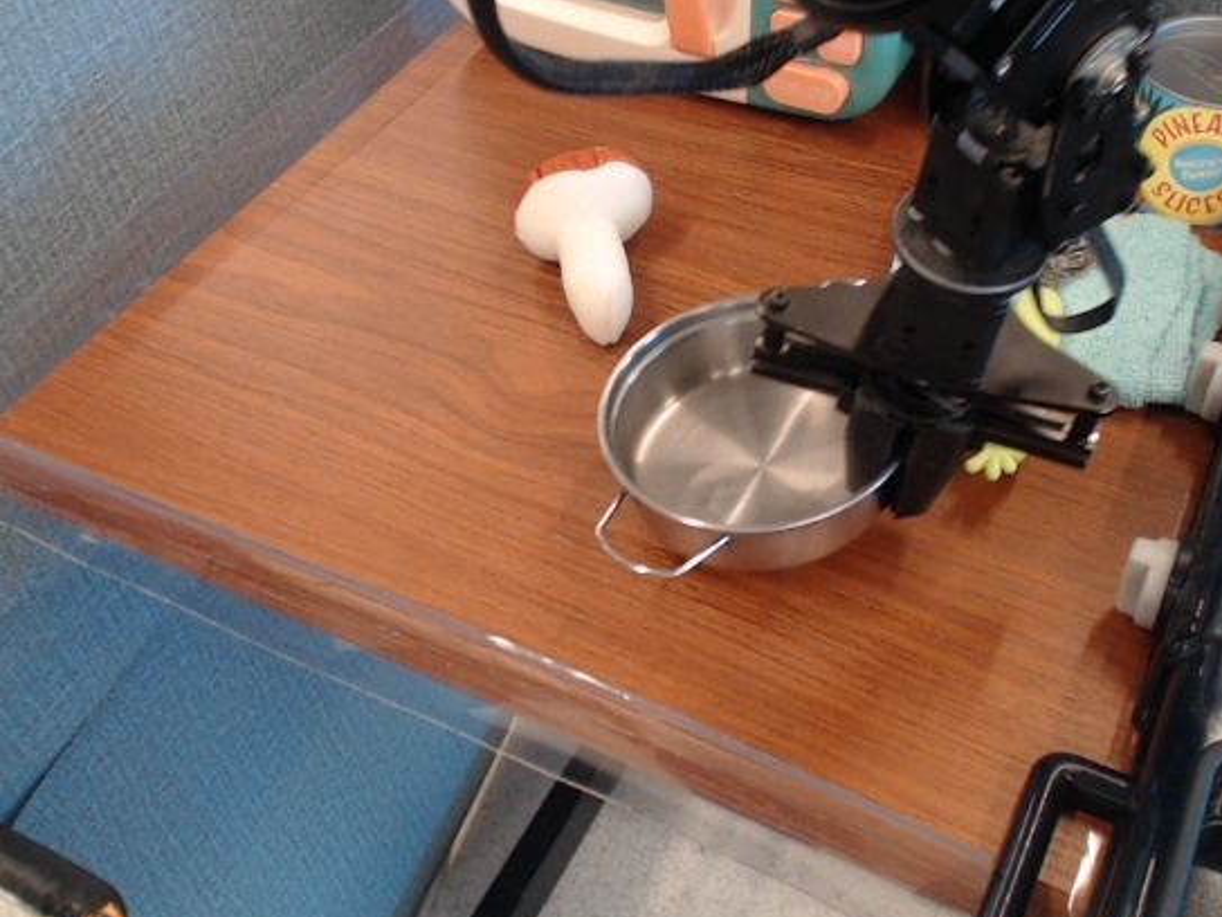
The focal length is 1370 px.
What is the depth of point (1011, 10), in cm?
26.1
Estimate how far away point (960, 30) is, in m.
0.26
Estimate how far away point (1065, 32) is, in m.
0.27
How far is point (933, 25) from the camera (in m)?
0.25
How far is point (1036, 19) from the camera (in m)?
0.26
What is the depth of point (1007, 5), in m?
0.26
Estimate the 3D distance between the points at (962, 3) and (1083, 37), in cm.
3.6
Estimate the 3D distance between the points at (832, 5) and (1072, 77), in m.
0.07
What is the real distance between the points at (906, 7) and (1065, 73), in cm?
6.8
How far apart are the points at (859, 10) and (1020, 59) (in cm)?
5.3
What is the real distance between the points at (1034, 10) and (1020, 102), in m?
0.03
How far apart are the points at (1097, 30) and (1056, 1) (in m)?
0.02
